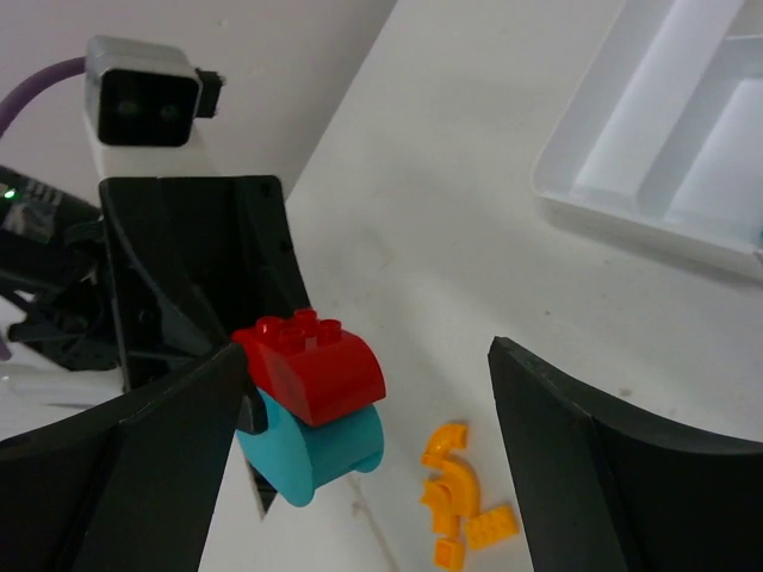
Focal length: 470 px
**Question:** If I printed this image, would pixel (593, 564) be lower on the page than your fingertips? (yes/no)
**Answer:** Yes

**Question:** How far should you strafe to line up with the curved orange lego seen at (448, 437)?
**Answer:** 5.1 cm to the right

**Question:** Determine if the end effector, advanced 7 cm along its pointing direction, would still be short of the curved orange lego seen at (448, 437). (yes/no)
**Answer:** No

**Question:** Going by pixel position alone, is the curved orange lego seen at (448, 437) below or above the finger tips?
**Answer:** Below

